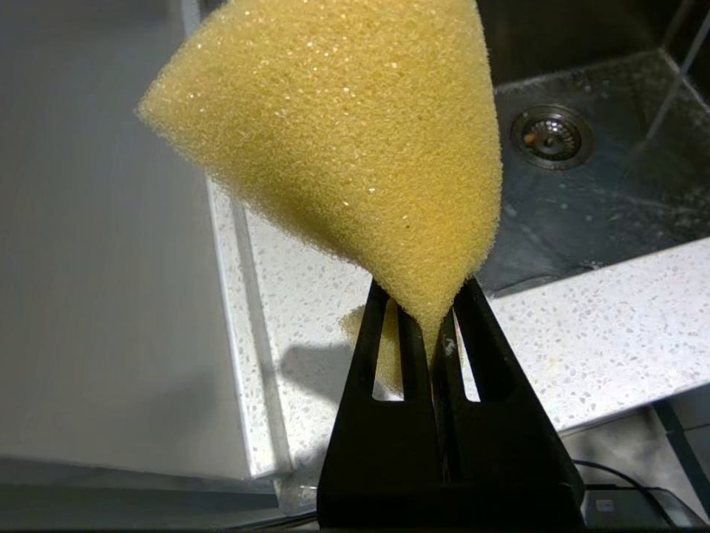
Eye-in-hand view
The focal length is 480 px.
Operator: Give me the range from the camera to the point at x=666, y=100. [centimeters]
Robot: About 67.6 centimeters
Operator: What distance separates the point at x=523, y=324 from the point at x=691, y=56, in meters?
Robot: About 0.603 meters
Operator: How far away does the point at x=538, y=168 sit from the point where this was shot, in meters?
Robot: About 0.651 meters
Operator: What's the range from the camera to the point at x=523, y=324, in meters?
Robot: About 0.334 meters
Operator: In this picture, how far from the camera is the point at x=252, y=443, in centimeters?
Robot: About 29.0 centimeters
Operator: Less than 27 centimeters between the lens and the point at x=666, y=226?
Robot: No
